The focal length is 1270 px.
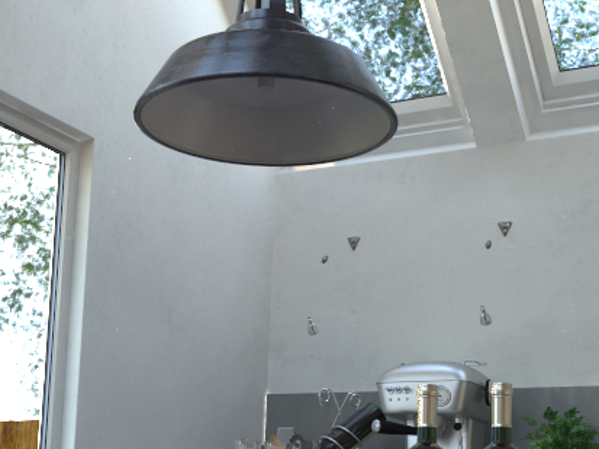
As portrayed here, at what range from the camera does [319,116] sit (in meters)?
2.26

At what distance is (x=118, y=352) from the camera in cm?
403

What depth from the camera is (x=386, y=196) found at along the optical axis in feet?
15.9

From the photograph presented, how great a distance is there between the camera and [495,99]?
4595mm

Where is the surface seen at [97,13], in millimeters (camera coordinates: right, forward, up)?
(-643, 4134, 674)

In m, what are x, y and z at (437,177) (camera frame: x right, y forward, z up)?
(0.50, 4.76, 0.16)

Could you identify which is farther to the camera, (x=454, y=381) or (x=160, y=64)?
(x=160, y=64)

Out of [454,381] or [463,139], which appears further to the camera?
[463,139]

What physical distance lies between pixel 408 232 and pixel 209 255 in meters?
0.74

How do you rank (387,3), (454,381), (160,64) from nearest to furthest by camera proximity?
(454,381) → (160,64) → (387,3)

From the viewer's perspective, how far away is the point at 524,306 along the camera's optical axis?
4477 mm

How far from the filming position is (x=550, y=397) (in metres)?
4.34

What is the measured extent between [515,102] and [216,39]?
8.99 ft

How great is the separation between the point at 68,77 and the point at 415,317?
155 cm

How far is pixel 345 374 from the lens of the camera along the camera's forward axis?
4.73 meters

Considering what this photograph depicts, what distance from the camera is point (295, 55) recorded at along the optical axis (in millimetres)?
1937

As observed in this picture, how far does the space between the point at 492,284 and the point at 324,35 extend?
44.7 inches

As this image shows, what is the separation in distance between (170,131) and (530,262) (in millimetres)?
2522

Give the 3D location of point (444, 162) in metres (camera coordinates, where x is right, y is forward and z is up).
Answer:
(0.52, 4.77, 0.22)

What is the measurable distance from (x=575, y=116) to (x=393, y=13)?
0.74 meters

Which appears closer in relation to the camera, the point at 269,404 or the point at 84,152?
the point at 84,152

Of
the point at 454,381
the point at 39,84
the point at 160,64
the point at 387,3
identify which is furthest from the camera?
the point at 387,3

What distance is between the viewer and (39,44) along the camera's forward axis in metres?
3.85
